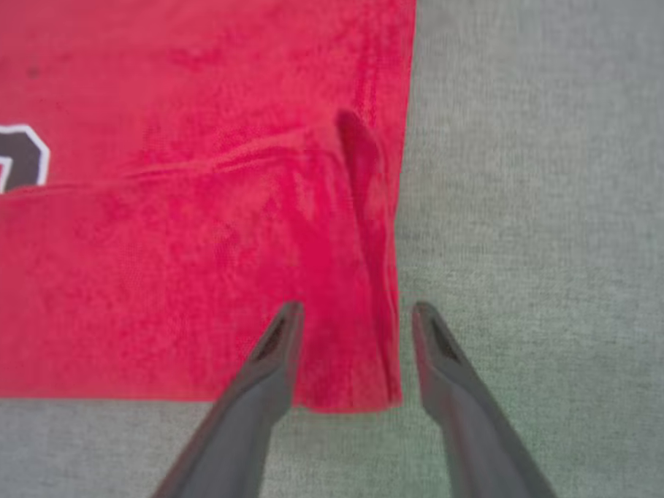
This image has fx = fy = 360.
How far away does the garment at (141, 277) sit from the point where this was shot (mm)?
139 mm
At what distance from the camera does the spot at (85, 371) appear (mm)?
134 mm
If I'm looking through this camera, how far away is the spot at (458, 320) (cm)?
12.7 cm
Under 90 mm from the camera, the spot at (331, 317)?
no
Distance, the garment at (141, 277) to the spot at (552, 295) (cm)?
15.2 cm
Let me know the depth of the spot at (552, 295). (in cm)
12.5 cm
